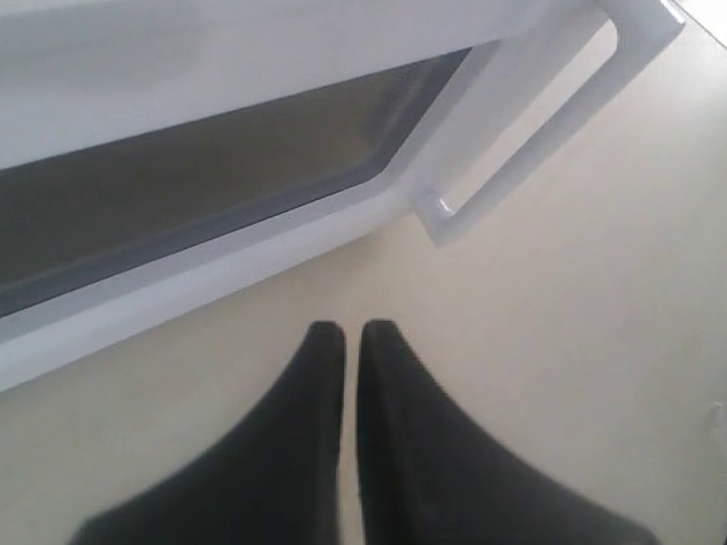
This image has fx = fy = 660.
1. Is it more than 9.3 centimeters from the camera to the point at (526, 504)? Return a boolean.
False
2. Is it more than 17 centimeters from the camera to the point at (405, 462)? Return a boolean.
False
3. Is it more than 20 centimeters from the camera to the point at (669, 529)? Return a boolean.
True
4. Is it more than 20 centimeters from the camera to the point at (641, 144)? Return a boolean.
True
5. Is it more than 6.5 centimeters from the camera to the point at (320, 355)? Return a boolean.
True
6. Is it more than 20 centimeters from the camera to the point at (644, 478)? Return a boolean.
True
